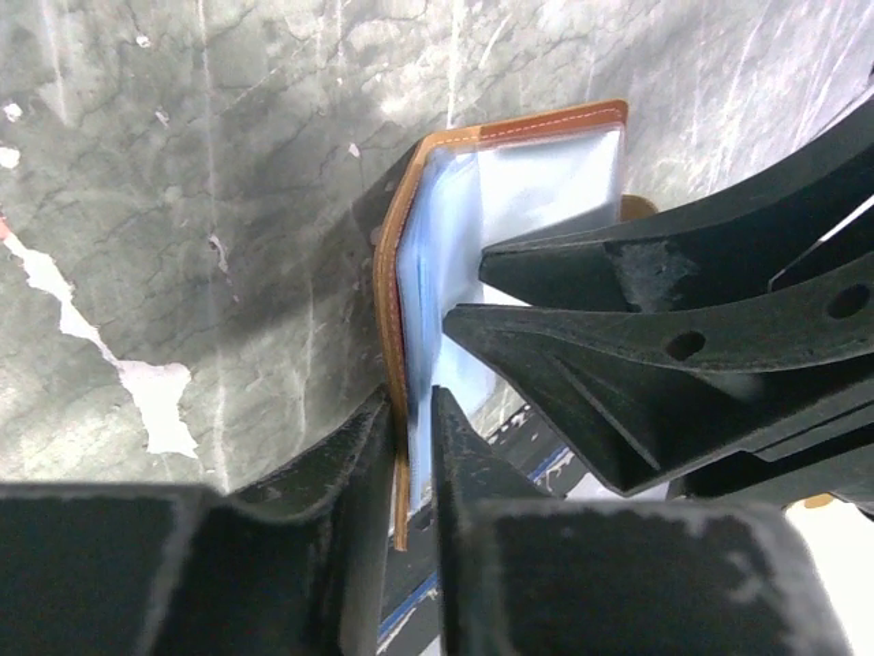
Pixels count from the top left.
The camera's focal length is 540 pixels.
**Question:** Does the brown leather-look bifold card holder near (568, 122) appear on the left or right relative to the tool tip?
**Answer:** Going by the photo, right.

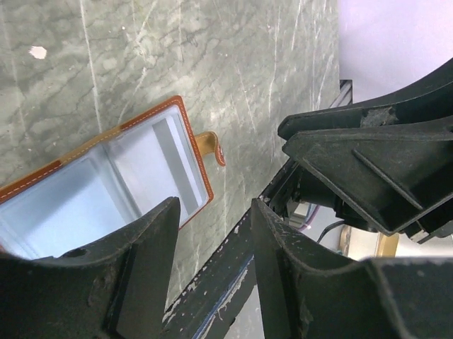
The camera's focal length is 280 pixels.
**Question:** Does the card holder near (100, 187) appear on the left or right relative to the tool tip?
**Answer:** Going by the photo, left.

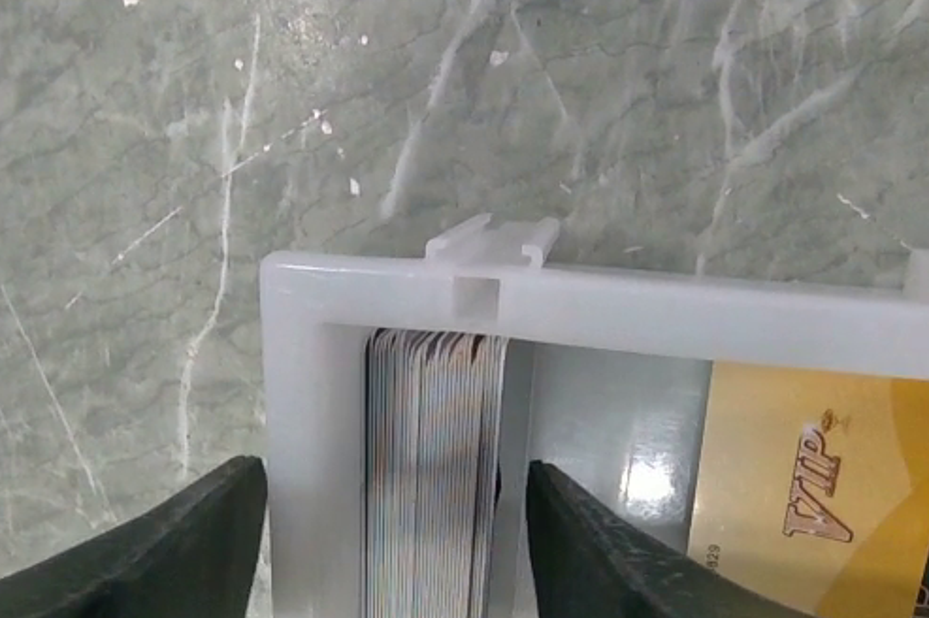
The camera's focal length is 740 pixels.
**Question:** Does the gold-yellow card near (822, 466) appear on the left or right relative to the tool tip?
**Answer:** Going by the photo, right.

